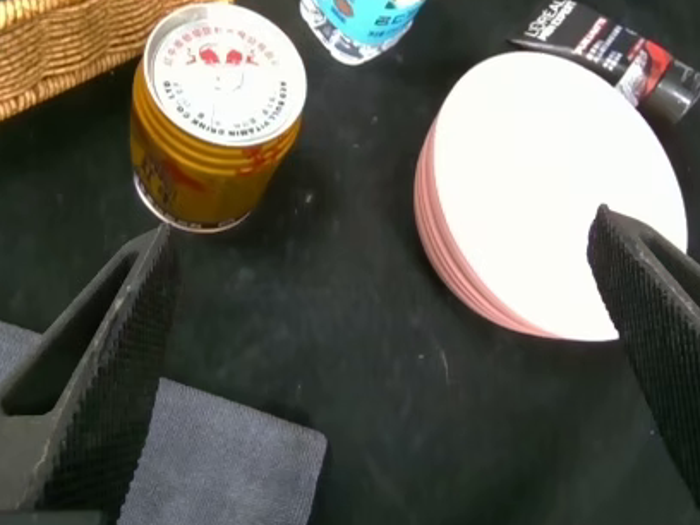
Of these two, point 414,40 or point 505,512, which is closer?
point 505,512

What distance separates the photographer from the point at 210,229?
265mm

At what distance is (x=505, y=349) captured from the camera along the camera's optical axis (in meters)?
0.31

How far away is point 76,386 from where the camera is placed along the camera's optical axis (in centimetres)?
7.7

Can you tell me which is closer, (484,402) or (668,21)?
(484,402)

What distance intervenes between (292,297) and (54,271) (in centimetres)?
10.9

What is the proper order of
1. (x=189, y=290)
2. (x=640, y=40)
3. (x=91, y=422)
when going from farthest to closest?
(x=640, y=40) → (x=189, y=290) → (x=91, y=422)

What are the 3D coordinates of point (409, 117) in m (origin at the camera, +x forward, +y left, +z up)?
(0.331, -0.035, 0.087)

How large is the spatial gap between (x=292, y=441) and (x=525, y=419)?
5.40 inches

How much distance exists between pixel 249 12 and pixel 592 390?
0.27 meters

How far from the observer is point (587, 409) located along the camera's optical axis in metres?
0.32

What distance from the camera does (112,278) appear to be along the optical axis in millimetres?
98

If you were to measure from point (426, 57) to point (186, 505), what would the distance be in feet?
0.93

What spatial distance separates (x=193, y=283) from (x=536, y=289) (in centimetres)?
15.8

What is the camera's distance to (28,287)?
236 millimetres

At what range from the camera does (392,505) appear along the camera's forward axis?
10.46 inches

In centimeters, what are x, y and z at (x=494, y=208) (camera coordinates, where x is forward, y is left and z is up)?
(26.1, -6.8, 2.5)

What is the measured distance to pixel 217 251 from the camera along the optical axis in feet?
0.89

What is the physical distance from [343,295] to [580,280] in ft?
0.38

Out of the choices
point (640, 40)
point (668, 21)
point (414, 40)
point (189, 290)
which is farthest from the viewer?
point (668, 21)

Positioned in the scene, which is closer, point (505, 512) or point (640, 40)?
point (505, 512)

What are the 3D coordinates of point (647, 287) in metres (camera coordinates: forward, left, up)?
(0.099, -0.053, -0.004)

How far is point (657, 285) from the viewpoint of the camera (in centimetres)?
9.6
